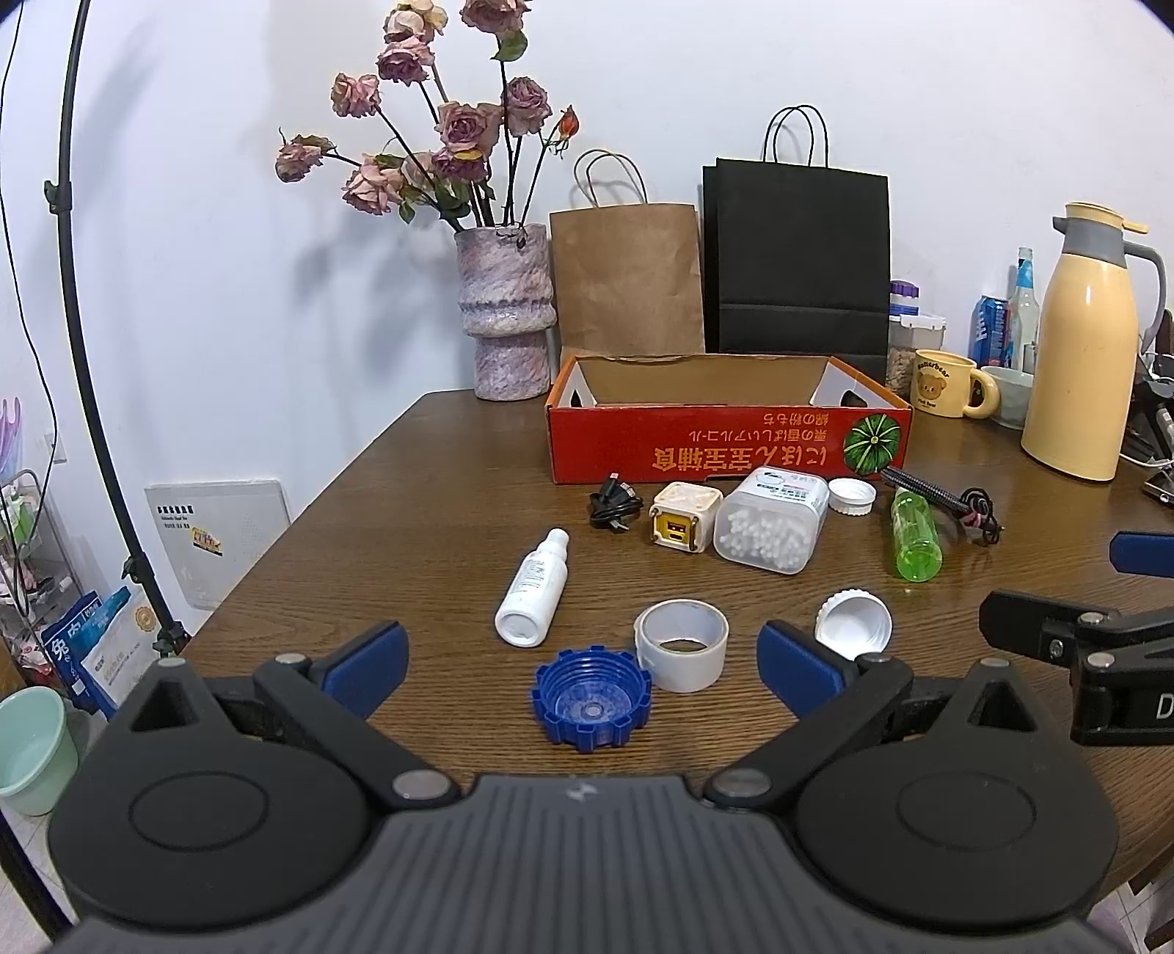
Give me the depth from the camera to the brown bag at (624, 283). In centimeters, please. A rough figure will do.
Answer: 72 centimeters.
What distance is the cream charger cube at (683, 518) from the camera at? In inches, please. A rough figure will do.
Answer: 14 inches.
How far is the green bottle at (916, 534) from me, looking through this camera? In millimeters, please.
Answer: 320 millimeters.
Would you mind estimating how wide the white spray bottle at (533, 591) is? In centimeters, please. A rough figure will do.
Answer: 3 centimeters.
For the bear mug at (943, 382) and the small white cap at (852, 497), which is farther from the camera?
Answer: The bear mug.
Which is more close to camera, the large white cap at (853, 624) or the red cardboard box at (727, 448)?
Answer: The large white cap.
